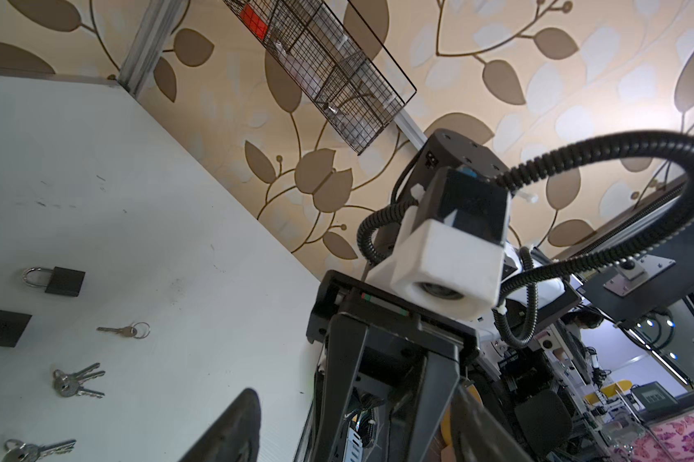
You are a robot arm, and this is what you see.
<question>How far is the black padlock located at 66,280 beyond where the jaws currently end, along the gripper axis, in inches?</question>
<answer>8.9in</answer>
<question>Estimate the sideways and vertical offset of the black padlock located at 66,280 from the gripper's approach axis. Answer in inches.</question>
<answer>left: 13.9in; down: 3.8in</answer>
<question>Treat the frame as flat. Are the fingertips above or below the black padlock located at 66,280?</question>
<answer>below</answer>
